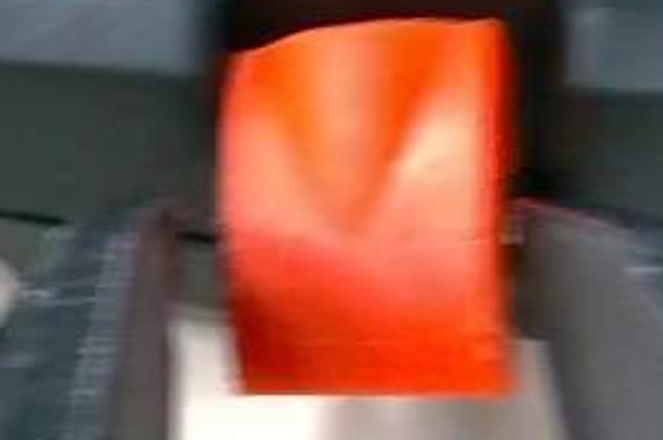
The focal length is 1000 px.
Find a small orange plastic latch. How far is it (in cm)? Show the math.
Pixel: (364, 146)
Opposite edges: (366, 23), (366, 391)
Size in pixels = 391 - 23 = 368 px
Real size ≈ 3.6 cm
Depth = focal length × real size / size in pixels = 1000 × 3.6 / 368 = 9.8 cm
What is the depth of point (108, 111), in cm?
10.8
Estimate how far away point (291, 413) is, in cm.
13.9
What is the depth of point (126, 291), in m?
0.081
